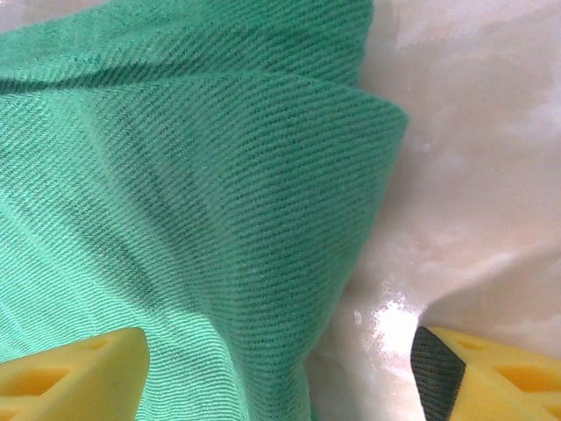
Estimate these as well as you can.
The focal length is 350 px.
For a straight-on approach to the green cloth at 193,193, shift the end effector 25 mm to the left and 36 mm up.
